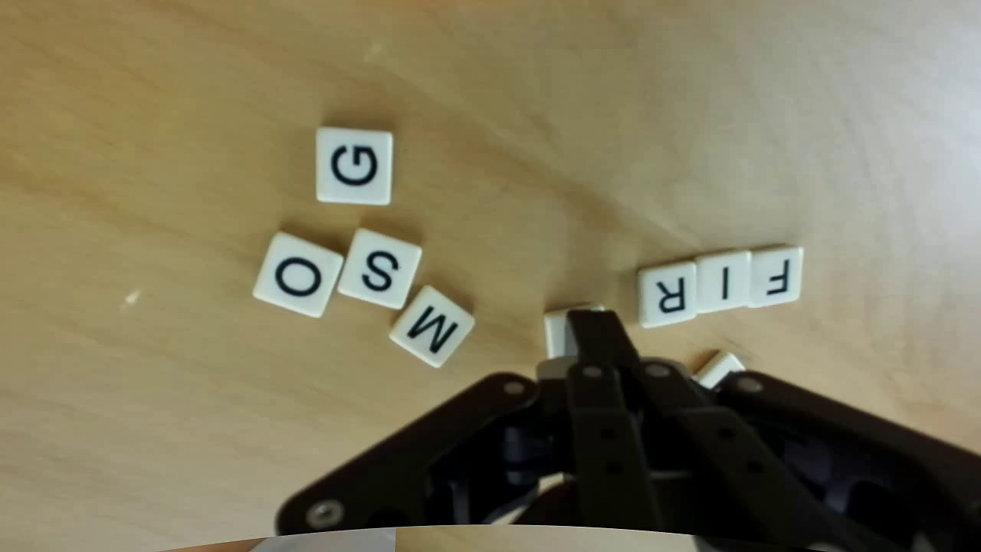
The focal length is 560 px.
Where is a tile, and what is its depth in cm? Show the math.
Location: (352, 150)
Endpoints: (315, 165), (391, 167)
Size in pixels = √((391 − 315)² + (167 − 165)²) = 76 px
Real size ≈ 1.9 cm
Depth = focal length × real size ÷ size in pixels = 560 × 1.9 ÷ 76 = 14.0 cm
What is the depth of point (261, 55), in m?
0.136
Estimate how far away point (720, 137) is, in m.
0.168
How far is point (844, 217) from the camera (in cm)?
18.6
